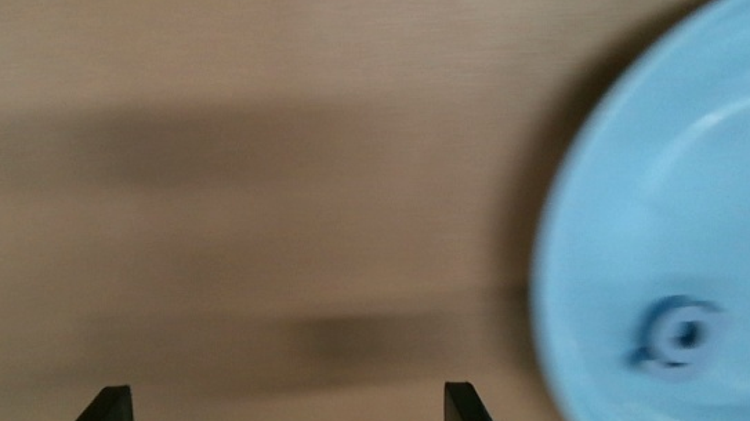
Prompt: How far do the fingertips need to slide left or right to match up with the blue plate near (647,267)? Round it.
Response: 5 inches right

